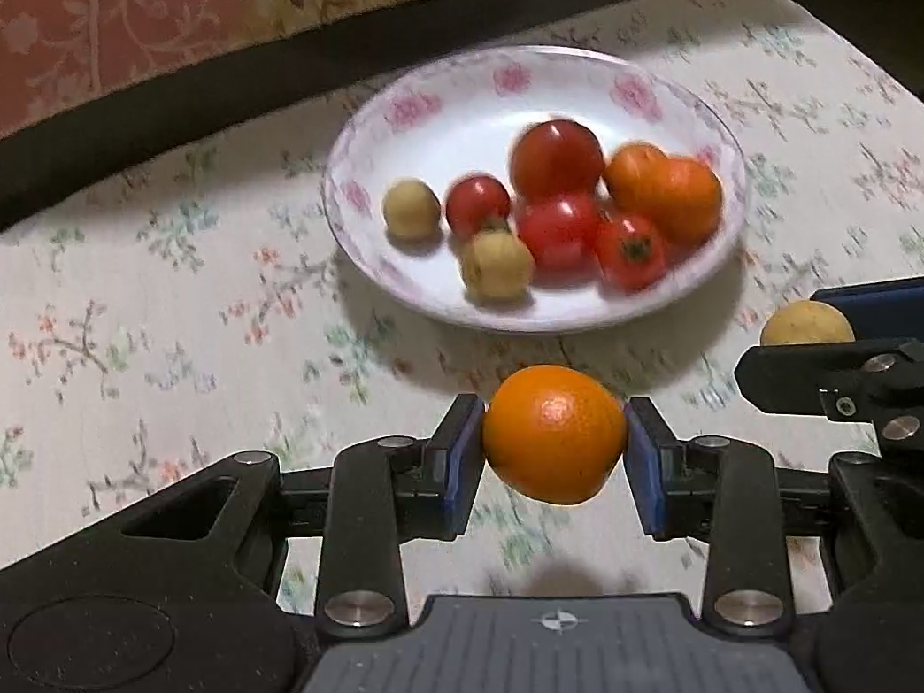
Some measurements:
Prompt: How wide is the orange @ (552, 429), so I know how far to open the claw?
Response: 1.2 in

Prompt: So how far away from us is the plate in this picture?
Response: 13.0 in

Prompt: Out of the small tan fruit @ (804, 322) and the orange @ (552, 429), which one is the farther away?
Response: the small tan fruit

